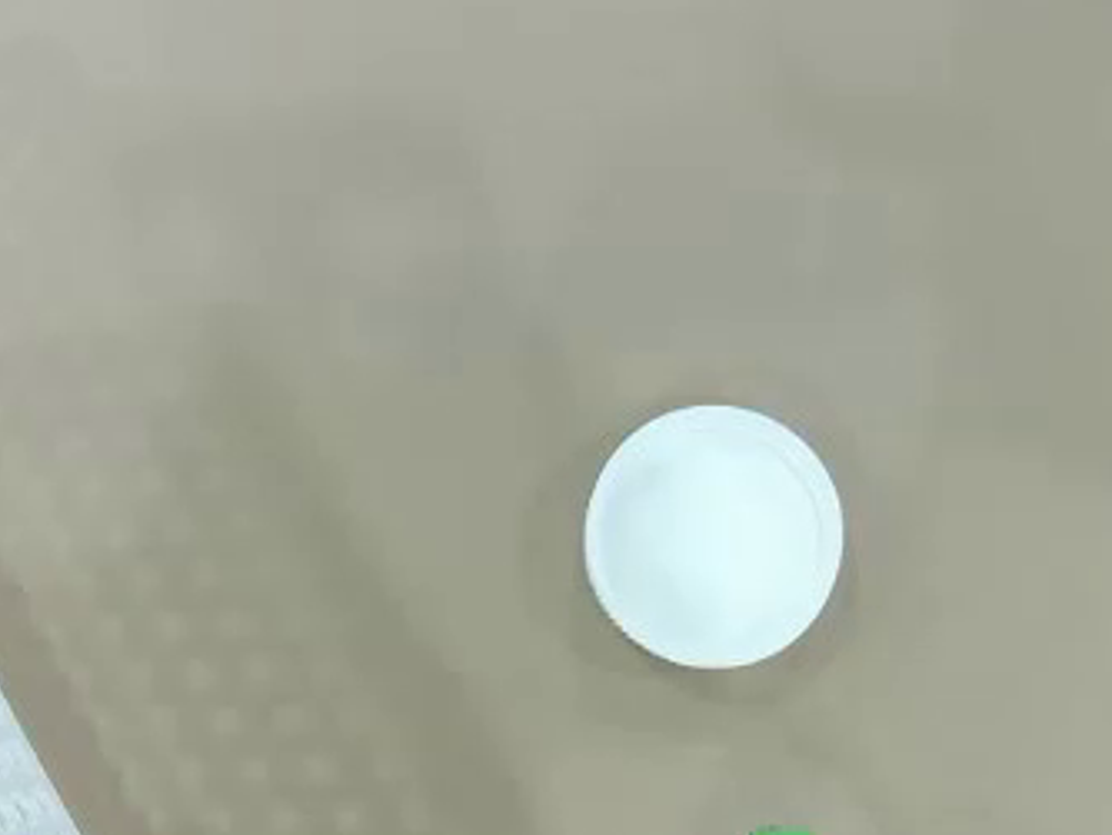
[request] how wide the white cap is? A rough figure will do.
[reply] A grasp on the white cap requires a jaw opening of about 2 in.
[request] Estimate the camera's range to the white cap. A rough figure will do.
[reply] The camera sees the white cap at a depth of 9 in.
